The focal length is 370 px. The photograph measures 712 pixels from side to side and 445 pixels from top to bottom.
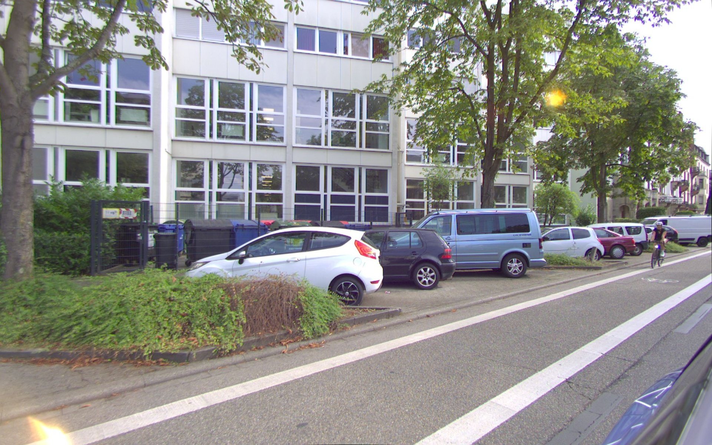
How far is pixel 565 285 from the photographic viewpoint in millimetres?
9157

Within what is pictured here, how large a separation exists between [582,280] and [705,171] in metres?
92.7

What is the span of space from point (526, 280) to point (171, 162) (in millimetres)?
15217

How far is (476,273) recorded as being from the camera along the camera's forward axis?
11.2 m

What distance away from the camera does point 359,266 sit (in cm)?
658

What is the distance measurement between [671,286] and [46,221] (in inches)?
617

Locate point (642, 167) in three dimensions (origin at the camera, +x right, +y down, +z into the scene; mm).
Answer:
(17504, -2916, 22118)

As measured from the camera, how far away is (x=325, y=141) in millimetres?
18549

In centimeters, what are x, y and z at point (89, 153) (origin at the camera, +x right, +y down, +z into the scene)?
(-1182, -281, 1660)

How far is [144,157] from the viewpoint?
17416 millimetres

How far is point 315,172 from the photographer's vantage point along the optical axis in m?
22.8

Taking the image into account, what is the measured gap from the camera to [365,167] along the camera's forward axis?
1898cm

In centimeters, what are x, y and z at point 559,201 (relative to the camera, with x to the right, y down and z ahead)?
(1619, -125, 2869)

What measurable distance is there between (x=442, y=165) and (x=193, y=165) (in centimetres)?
1513

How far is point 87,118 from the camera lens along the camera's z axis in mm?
15622

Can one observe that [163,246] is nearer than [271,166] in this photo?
Yes

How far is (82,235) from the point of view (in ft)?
30.4

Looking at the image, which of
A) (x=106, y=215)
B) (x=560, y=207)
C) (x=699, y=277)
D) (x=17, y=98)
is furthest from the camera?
(x=560, y=207)

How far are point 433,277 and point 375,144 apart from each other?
41.5ft

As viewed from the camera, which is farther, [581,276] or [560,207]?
[560,207]

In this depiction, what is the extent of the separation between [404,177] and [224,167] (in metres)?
10.9

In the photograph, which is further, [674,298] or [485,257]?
[485,257]

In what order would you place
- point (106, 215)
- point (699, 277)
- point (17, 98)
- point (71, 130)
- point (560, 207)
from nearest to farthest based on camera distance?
point (17, 98), point (106, 215), point (699, 277), point (71, 130), point (560, 207)
